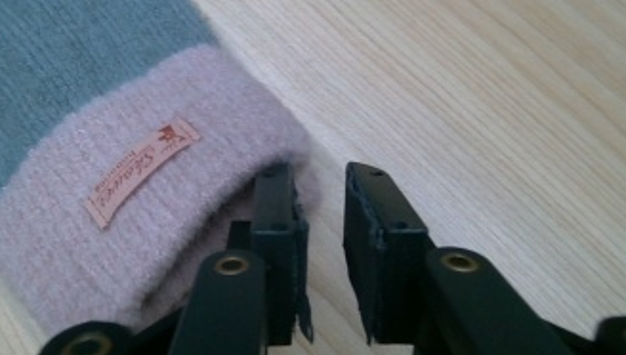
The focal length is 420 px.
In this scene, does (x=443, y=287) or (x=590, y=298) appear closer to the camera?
(x=443, y=287)

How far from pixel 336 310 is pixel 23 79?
0.127 metres

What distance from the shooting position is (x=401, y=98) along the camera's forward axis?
158 mm

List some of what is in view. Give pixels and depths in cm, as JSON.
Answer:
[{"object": "pink cuff", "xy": [146, 187], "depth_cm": 9.5}]

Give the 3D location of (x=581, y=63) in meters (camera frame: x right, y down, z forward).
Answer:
(0.107, -0.046, 0.173)

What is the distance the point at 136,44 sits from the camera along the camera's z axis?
0.464ft

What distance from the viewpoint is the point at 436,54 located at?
0.166 meters

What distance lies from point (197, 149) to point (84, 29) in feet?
0.267

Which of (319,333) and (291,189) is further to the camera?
(319,333)

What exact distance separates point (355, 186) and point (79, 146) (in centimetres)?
7.0

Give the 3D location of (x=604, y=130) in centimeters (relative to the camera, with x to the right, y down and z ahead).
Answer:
(11.0, -1.8, 16.4)

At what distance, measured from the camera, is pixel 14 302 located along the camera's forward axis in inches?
4.72

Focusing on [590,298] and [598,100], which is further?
[598,100]

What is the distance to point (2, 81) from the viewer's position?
129 mm

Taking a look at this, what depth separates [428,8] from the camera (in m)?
0.172

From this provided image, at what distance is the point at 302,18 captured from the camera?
164 millimetres

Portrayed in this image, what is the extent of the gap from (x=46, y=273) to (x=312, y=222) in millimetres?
77

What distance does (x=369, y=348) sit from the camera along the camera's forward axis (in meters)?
0.129
